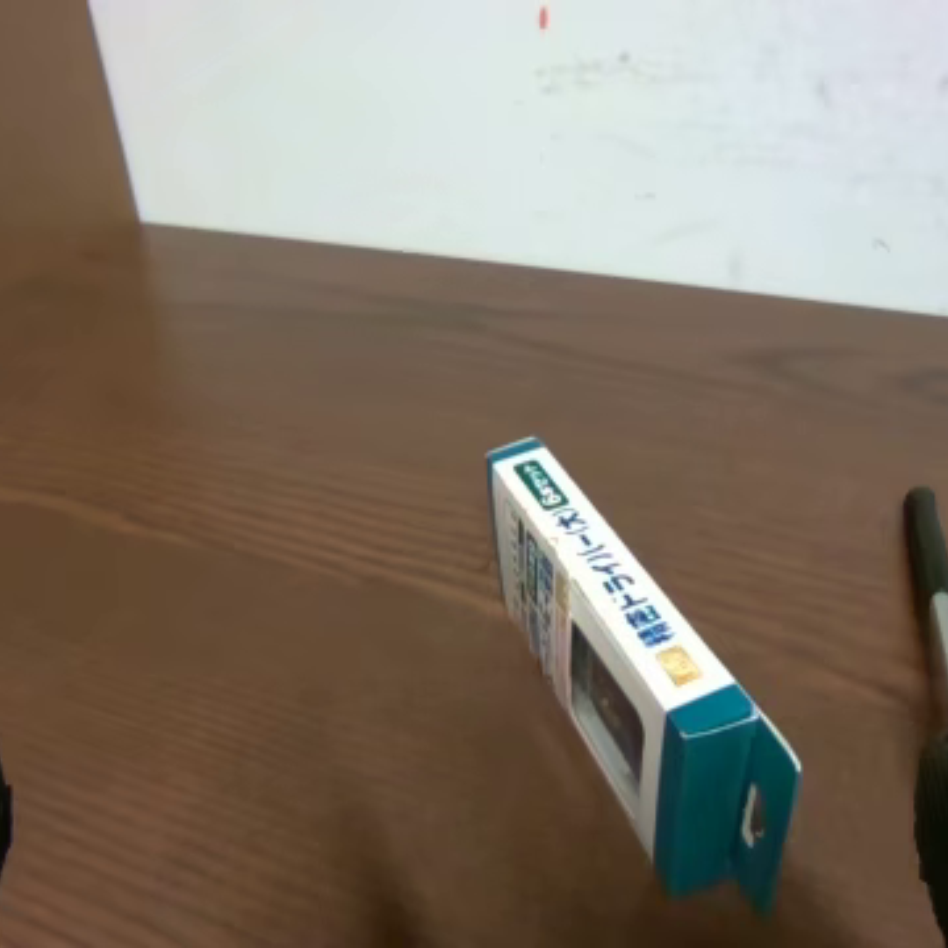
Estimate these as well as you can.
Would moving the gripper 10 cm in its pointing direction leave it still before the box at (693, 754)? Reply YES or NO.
NO
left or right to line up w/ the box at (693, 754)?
right
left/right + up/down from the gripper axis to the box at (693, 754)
right 5.0 cm / down 8.0 cm
